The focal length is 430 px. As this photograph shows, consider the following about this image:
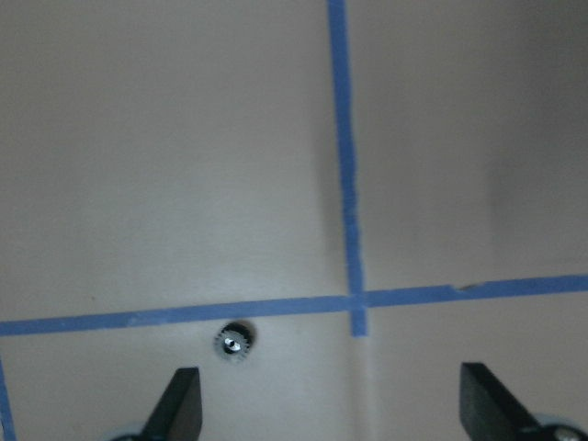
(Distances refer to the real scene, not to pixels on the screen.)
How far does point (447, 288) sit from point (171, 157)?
0.177m

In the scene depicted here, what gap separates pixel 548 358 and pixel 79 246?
286mm

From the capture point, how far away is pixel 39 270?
26.9 centimetres

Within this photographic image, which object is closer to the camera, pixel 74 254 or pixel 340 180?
pixel 340 180

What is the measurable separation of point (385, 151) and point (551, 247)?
0.106 m

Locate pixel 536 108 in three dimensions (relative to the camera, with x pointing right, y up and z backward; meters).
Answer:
(0.127, 0.059, -0.226)

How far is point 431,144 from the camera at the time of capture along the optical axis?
23.4 centimetres

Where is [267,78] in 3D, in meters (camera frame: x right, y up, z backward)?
(-0.016, 0.079, -0.239)

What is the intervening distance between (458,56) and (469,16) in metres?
0.020

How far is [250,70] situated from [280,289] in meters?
0.127

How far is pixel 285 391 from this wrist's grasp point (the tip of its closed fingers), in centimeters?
11.4

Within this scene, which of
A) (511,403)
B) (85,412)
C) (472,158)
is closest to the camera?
(511,403)

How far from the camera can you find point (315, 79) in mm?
236

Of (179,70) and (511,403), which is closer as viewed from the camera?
(511,403)

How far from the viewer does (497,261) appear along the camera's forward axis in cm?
23.9

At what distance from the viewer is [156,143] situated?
0.250 m

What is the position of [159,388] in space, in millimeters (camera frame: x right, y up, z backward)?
(-86, -106, -270)

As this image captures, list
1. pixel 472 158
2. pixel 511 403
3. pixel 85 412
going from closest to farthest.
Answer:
pixel 511 403 < pixel 472 158 < pixel 85 412

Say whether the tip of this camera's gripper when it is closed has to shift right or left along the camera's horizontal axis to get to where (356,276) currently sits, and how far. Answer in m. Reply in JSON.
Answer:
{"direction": "right", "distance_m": 0.024}

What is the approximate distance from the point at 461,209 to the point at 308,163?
0.089m

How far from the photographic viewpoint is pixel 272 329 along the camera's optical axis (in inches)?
10.14

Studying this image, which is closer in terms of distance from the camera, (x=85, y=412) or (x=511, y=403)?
(x=511, y=403)

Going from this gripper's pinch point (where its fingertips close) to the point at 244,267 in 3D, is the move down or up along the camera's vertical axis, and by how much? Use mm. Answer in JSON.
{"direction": "up", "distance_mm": 29}

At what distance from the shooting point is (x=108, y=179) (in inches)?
10.10

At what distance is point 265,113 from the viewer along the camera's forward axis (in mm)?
241

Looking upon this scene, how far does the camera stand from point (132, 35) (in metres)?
0.244

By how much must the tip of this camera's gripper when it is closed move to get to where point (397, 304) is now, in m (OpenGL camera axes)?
(0.047, 0.009, -0.088)
